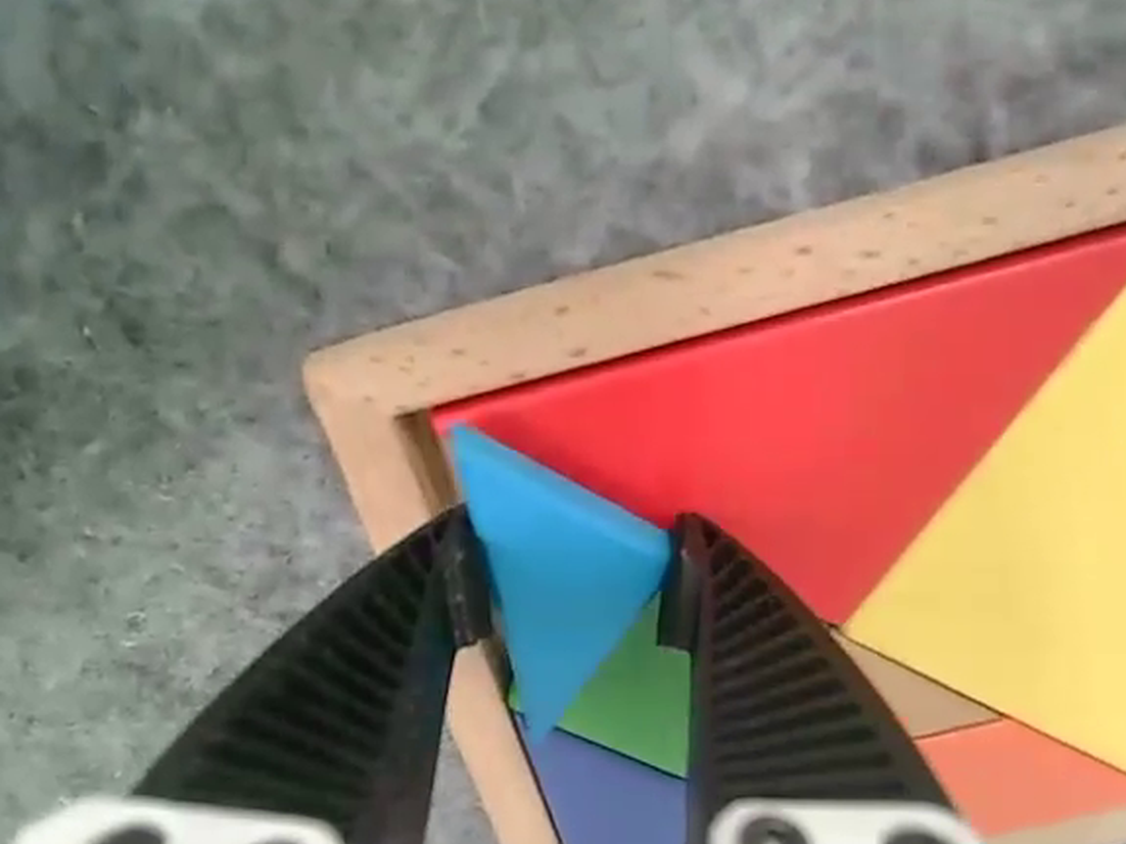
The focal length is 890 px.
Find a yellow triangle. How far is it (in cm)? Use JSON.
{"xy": [1027, 600], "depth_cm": 13.0}
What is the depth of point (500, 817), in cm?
14.3
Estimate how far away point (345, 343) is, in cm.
11.7
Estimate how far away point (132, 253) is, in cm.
11.3
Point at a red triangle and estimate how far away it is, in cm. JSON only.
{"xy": [819, 427], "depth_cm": 11.9}
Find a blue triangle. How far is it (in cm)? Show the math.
Pixel: (578, 564)
Edges: (493, 585), (669, 537)
Span in the image = √((669 − 493)² + (585 − 537)²) = 182 px
True span ≈ 2.4 cm
Distance from the camera = focal length × true span / span in the image = 890 × 2.4 / 182 = 11.7 cm
